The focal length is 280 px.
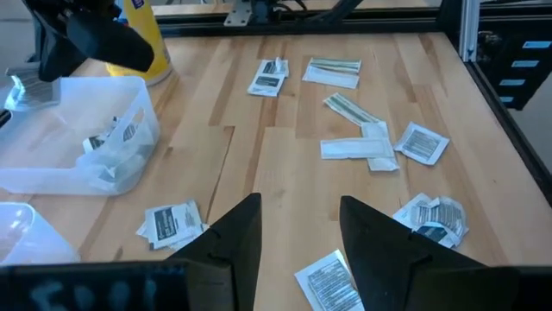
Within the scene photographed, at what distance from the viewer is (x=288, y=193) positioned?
322mm

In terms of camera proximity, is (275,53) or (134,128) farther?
(275,53)

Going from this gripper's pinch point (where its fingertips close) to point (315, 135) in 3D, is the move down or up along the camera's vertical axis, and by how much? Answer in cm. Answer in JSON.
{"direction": "up", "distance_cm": 5.0}

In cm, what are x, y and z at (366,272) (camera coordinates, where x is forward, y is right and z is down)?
(8.2, 2.6, 3.4)

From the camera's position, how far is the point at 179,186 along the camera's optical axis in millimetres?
340

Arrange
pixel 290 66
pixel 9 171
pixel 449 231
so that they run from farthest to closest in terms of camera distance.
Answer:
pixel 290 66
pixel 9 171
pixel 449 231

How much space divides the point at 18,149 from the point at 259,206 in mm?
468

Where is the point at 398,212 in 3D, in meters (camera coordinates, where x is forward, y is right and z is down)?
(0.295, 0.127, 0.058)

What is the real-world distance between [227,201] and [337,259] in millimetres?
136

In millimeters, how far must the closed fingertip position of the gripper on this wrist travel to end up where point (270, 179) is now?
229

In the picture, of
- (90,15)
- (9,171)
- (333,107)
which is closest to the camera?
(90,15)

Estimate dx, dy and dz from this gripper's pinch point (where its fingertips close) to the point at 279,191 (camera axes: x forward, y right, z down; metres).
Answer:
(0.215, -0.009, 0.020)

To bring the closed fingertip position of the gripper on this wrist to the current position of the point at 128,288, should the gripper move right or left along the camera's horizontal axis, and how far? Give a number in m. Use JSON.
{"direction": "left", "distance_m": 0.030}

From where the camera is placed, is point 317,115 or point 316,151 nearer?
point 316,151

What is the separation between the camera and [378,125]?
1.258ft

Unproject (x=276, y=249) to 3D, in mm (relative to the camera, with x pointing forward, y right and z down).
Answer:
(280, -2, 91)

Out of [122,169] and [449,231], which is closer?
[449,231]

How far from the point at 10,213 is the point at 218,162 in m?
0.203

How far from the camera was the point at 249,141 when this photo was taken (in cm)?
38.2

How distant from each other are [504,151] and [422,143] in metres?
0.096

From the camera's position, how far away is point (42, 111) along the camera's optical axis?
1.338 feet

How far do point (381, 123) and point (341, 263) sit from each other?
208 mm

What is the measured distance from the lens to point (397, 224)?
0.263 ft

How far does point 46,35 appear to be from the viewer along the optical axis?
26.7 centimetres

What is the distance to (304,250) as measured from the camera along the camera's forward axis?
10.89 inches

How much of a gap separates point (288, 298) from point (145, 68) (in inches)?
9.82

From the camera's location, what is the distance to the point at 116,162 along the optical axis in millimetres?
310
